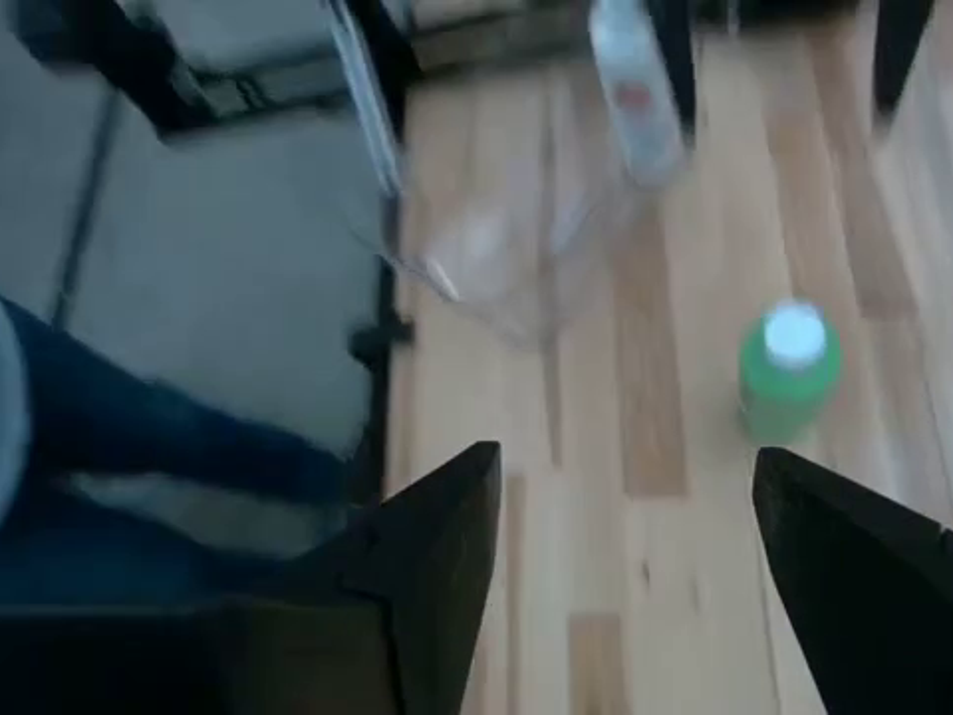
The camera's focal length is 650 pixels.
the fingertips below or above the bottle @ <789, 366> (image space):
below
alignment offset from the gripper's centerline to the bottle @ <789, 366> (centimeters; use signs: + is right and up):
9.1, -5.4
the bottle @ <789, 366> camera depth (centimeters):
30.4
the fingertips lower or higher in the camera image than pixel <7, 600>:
higher
